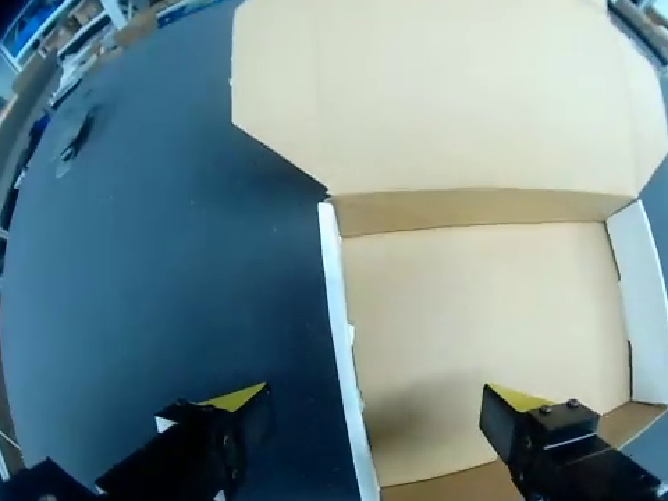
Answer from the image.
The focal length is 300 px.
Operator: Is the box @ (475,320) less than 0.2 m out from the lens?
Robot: Yes
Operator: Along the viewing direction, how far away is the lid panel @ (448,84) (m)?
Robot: In this image, the depth of the lid panel @ (448,84) is roughly 0.104 m.
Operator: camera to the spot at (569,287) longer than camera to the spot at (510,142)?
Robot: Yes
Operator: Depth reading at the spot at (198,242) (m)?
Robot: Along the camera's viewing axis, the spot at (198,242) is 0.165 m out.
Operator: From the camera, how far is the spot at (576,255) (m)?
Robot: From where the picture was taken, the spot at (576,255) is about 0.140 m away.
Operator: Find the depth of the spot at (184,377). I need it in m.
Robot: As far as I can tell, the spot at (184,377) is 0.142 m from the camera.
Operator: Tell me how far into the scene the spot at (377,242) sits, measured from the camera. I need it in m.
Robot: The range from the camera to the spot at (377,242) is 0.153 m.
